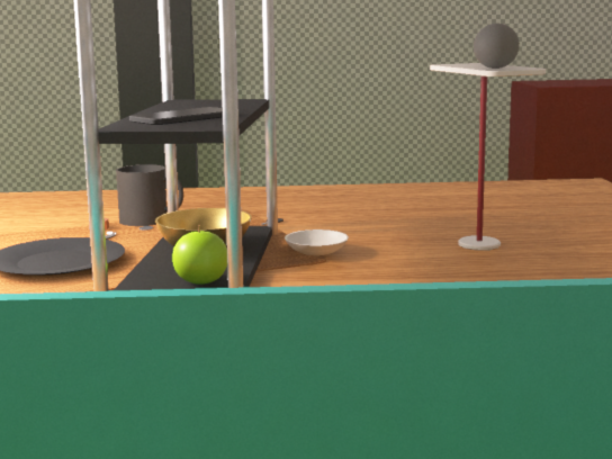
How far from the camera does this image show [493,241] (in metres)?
1.397

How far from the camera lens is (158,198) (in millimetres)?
1547

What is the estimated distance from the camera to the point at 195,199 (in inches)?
70.05

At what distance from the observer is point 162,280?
1.173 metres

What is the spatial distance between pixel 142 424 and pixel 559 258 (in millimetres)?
741

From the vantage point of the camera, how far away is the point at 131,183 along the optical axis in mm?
1525

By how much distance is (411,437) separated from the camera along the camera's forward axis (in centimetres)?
87.8

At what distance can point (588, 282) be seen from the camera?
0.855 metres

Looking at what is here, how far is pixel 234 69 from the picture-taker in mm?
998

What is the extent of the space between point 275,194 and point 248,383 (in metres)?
0.637

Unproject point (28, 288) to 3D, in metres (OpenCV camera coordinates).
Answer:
(-0.391, 0.083, 1.193)

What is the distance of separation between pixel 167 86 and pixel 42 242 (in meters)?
0.332

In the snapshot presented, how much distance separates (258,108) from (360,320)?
52.1 centimetres

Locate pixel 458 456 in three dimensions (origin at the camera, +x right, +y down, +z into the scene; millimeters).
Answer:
(155, 231, 886)

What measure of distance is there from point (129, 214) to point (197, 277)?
45.7cm

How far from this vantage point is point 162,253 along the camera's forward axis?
1.307 m

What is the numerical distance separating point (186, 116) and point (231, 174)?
143mm

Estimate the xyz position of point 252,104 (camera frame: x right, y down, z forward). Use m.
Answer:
(-0.085, -0.198, 1.340)
